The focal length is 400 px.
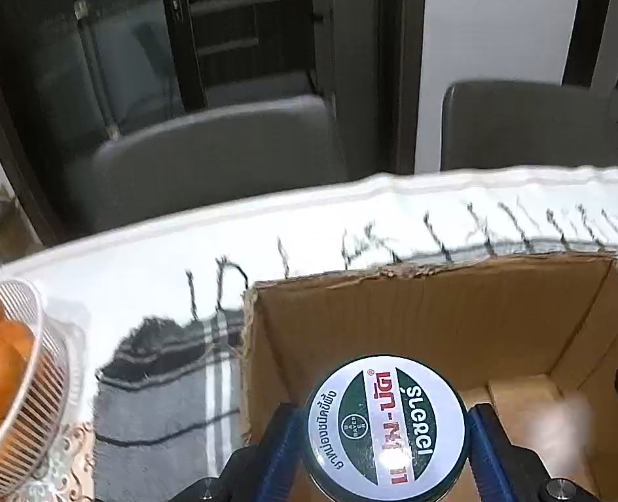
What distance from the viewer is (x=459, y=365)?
0.272 meters

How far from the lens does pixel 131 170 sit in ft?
1.722

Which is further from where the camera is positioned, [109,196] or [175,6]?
[175,6]

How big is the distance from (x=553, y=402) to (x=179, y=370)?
334 mm

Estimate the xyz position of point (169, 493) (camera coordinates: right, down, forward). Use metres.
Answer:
(-0.120, 0.184, 0.265)

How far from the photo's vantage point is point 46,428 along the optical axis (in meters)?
0.302

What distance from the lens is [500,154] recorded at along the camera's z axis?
564mm

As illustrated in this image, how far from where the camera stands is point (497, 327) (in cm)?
24.4

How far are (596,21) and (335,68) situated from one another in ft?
7.005

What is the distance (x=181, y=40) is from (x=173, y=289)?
1.067 metres

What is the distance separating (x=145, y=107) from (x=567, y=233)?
1620mm

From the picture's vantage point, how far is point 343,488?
0.291ft

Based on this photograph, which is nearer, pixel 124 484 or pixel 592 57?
pixel 124 484

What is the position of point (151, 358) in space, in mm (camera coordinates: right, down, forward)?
(-157, 97, 362)

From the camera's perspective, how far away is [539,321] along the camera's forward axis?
24.3cm

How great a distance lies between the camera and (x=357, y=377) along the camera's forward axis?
111 mm

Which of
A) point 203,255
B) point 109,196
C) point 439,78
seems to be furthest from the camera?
point 439,78

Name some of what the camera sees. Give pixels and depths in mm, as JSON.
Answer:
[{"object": "box", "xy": [440, 311], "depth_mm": 229}, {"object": "round green tin", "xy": [385, 439], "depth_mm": 96}]
